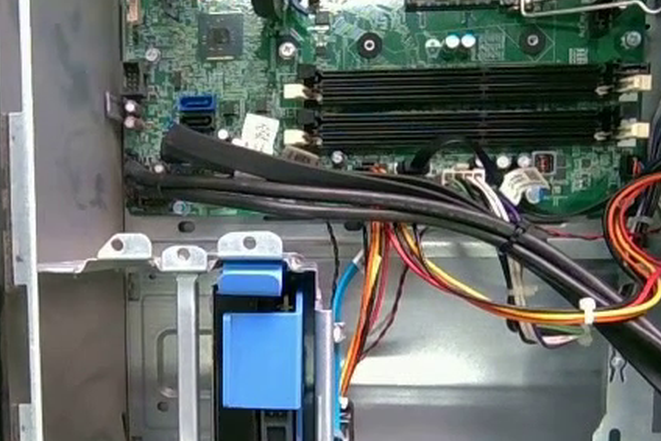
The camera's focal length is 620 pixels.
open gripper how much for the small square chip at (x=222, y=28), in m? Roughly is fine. 0.02 metres
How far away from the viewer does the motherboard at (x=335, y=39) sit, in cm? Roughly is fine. 29 centimetres
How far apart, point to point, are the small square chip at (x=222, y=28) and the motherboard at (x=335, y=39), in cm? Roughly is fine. 6 centimetres
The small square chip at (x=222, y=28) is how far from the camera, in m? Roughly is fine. 0.30 metres
